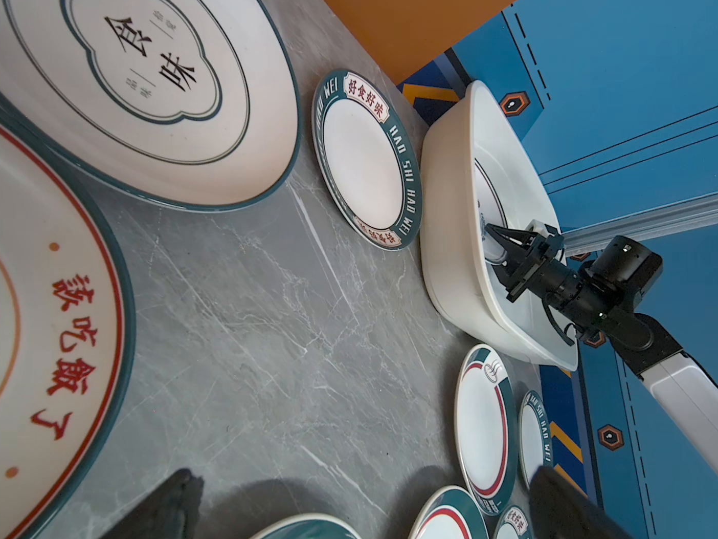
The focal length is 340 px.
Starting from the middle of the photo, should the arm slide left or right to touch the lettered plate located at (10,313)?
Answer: left
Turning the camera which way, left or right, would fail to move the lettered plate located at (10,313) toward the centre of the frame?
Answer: right
